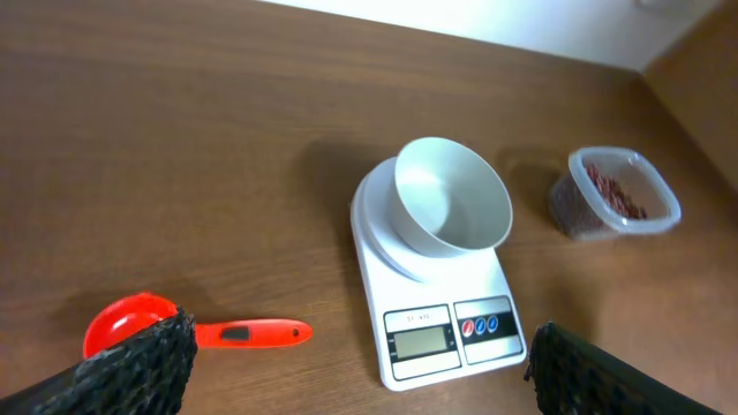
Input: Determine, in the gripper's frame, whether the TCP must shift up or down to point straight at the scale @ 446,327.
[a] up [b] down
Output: [b]
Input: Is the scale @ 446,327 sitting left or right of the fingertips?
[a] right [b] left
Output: [a]
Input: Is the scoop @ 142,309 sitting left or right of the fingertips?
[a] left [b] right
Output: [a]
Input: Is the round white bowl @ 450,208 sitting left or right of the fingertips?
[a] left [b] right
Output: [b]
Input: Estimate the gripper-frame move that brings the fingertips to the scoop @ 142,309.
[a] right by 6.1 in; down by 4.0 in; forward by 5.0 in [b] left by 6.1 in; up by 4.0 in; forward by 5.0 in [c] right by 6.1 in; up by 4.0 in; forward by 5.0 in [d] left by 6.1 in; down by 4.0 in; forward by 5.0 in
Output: [d]
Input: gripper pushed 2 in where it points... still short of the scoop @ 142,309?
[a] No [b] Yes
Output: [b]
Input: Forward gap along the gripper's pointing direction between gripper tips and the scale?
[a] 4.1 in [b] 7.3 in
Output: [b]
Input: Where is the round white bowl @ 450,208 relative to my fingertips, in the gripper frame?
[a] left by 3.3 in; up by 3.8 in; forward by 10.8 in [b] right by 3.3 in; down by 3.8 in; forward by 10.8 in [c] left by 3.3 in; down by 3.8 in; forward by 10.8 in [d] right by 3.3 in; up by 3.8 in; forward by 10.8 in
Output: [b]
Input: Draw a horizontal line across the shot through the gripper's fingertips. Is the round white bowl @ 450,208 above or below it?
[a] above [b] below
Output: [a]
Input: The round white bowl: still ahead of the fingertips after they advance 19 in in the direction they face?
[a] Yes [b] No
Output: [b]
